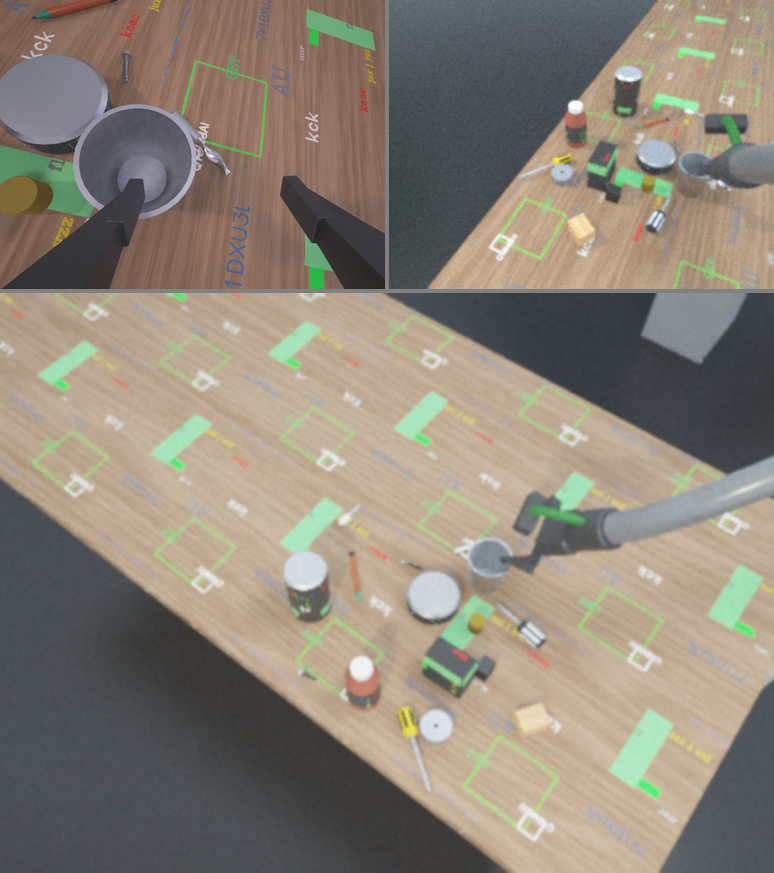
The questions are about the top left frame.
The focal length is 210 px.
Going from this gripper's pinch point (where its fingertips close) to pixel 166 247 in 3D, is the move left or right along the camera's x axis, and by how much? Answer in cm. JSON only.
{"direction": "left", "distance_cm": 3.3}

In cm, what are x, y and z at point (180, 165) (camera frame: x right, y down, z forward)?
(-0.9, 1.6, 15.2)

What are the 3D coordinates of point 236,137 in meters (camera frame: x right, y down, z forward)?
(0.048, -0.008, 0.226)

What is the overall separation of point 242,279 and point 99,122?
6.81 inches

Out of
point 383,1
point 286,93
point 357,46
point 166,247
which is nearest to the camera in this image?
point 166,247

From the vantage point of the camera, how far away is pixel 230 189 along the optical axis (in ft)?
0.675

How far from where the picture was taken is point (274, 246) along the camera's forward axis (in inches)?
7.68

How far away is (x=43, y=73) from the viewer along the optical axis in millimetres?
172

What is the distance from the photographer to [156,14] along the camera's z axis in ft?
0.865

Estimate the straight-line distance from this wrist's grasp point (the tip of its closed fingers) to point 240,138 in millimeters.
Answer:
123

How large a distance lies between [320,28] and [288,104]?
16.1cm

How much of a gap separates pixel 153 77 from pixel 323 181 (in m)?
0.220

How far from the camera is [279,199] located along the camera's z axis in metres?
0.212

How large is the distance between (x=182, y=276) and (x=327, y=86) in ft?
0.938

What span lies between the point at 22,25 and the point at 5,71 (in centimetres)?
5.9

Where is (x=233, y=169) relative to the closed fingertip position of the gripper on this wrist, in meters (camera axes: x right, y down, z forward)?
(0.031, 0.002, 0.098)

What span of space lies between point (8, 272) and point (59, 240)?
0.037 meters

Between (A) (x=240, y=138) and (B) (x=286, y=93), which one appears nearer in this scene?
(A) (x=240, y=138)

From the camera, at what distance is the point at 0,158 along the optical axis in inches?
6.96

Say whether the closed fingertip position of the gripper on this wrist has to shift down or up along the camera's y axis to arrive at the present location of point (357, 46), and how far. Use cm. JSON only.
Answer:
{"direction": "up", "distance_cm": 17.4}

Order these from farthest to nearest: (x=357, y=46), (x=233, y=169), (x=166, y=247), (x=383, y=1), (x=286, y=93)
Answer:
(x=383, y=1) → (x=357, y=46) → (x=286, y=93) → (x=233, y=169) → (x=166, y=247)

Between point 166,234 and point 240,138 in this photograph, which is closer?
point 166,234

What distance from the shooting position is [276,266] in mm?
190

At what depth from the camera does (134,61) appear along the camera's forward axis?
23.4 cm

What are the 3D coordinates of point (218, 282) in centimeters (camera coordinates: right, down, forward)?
(2.2, 11.7, 17.7)

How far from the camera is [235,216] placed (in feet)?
0.649

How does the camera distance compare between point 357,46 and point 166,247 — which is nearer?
point 166,247
